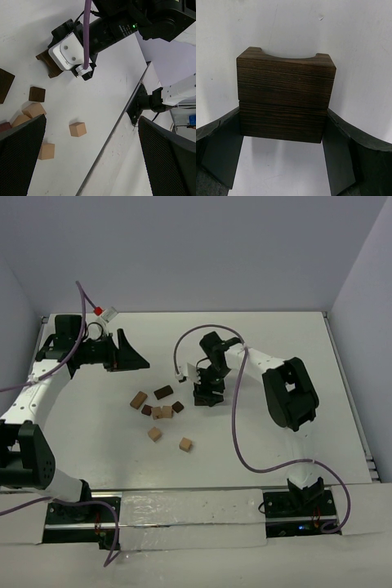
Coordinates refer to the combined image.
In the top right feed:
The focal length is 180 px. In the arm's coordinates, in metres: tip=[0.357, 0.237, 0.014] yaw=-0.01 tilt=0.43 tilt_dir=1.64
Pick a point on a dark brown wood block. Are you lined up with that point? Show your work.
Dark brown wood block: at (285, 81)
Going straight down, the gripper lands at: (282, 109)
Error right in the picture: about 0.005 m
Error up in the picture: about 0.038 m
Picture right, in the arm's axes = (cos(yaw), sin(yaw)) = (cos(-0.01), sin(-0.01)) = (1.000, -0.010)
Picture up, in the arm's axes = (-sin(yaw), cos(yaw)) = (0.010, 1.000)
Move = error right * picture right + error up * picture up = 0.005 * (1.000, -0.010) + 0.038 * (0.010, 1.000) = (0.005, 0.038) m
Target = tip + move = (0.357, 0.237) + (0.005, 0.038) = (0.362, 0.275) m
Distance to move = sqrt(0.005^2 + 0.038^2) = 0.038 m
Lined up (within 0.02 m)? 0.038 >= 0.02, so no
